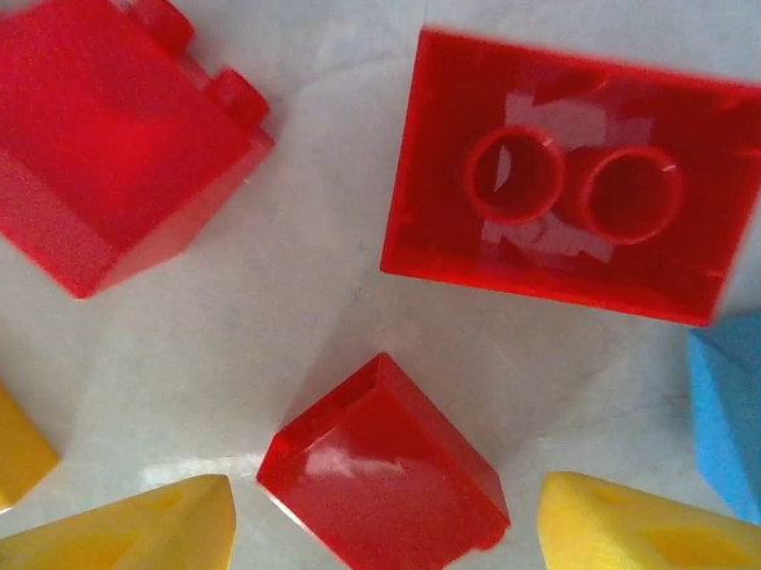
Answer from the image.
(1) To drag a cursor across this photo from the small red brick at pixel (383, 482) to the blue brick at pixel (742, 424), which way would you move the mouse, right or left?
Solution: right
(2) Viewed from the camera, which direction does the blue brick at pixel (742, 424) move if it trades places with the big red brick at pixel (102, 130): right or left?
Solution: left
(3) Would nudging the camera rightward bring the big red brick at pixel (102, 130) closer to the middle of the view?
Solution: no
